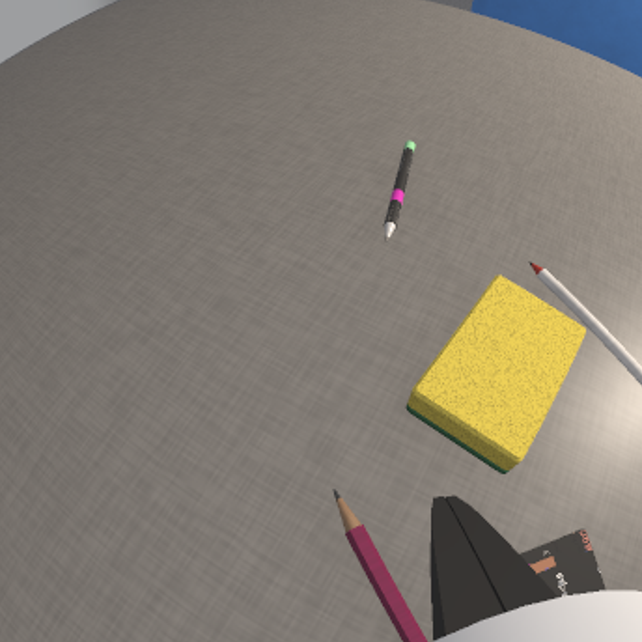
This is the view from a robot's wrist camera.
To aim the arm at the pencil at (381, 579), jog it 2.3 cm to the left and 5.3 cm down.
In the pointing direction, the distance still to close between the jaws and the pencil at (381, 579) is 2.8 cm.
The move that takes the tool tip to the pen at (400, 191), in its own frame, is 0.2 cm to the left, 16.9 cm up and 19.9 cm forward.
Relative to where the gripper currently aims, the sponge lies 4.5 cm to the right and 4.0 cm up.
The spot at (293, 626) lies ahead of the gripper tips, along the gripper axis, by 1.8 cm.
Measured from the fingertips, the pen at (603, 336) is 19.7 cm away.
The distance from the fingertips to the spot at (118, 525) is 17.6 cm.
